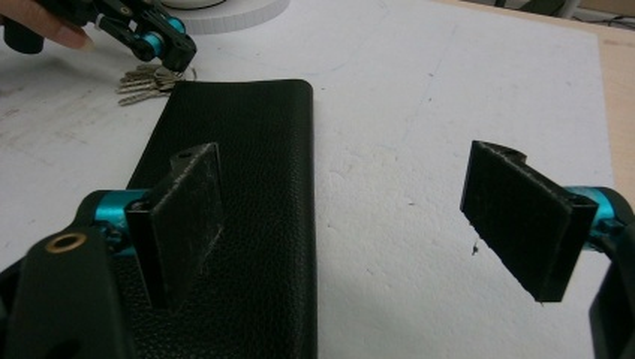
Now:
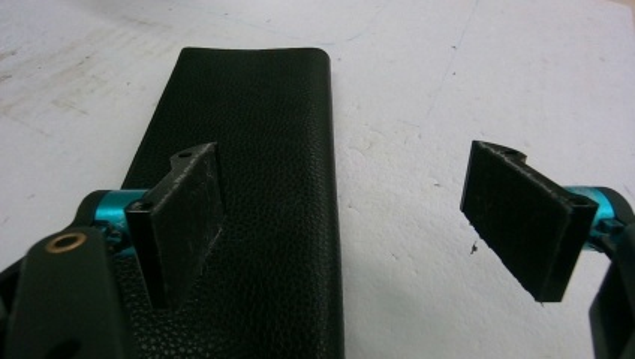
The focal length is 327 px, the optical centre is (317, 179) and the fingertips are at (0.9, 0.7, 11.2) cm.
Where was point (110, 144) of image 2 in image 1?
[107, 171]
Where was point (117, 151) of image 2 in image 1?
[113, 178]
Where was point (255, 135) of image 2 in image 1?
[240, 161]
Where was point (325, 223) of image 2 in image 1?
[302, 241]
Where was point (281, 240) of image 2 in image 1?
[261, 257]
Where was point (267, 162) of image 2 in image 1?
[250, 185]
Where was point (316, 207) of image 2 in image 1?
[294, 226]
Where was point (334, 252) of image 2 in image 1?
[310, 267]
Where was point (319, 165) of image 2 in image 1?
[298, 187]
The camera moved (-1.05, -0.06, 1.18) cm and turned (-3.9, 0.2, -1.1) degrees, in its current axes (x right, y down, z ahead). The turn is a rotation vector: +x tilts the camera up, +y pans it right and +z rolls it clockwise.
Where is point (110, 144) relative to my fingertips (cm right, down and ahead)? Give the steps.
Match in image 1: (107, 171)
Lens distortion: small
With the camera's turn undone = (107, 171) rotated by (3.9, -0.2, 1.1) degrees = (105, 145)
Parallax in x = 105 − 110 = -5 px, too small to triangulate
Depth by eye ≈ 17.9 cm
Right of the camera ≈ -11.5 cm
Down from the camera ≈ -1.9 cm
Offset = (right, down, depth) − fingertips = (-11.5, -1.9, 17.9) − (0.9, 0.7, 11.2) = (-12.4, -2.6, 6.7) cm
Would closing now pinch that exact spot? no
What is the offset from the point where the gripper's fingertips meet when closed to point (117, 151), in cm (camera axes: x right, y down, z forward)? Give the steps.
Match in image 1: (113, 178)
Lens distortion: small
With the camera's turn undone = (113, 178) rotated by (3.9, -0.2, 1.1) degrees = (111, 152)
Parallax in x = 111 − 117 = -6 px, too small to triangulate
Depth by eye ≈ 17.6 cm
Right of the camera = (x − centre x) × depth / focal length = (117 − 317) × 17.6 / 327 = -10.8 cm
Down from the camera = (y − centre y) × depth / focal length = (151 − 179) × 17.6 / 327 = -1.5 cm
Offset = (right, down, depth) − fingertips = (-10.8, -1.5, 17.6) − (0.9, 0.7, 11.2) = (-11.7, -2.2, 6.4) cm
Would closing now pinch that exact spot? no
